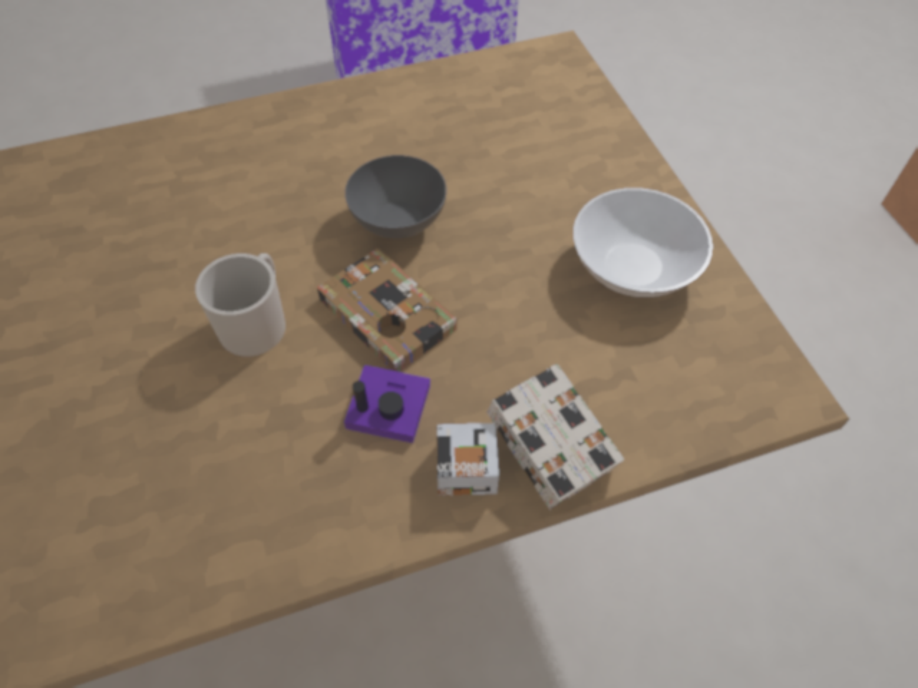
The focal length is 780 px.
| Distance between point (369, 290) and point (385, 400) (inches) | 7 inches |
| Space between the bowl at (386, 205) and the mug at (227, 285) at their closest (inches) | 5 inches |
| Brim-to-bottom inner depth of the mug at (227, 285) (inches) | 4 inches |
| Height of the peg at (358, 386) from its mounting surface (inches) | 2 inches |
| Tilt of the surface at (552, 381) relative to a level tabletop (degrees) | 12° |
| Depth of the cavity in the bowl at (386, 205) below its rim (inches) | 2 inches |
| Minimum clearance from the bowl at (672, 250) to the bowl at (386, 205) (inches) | 7 inches |
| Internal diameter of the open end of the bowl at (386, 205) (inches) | 5 inches |
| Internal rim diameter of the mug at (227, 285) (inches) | 3 inches |
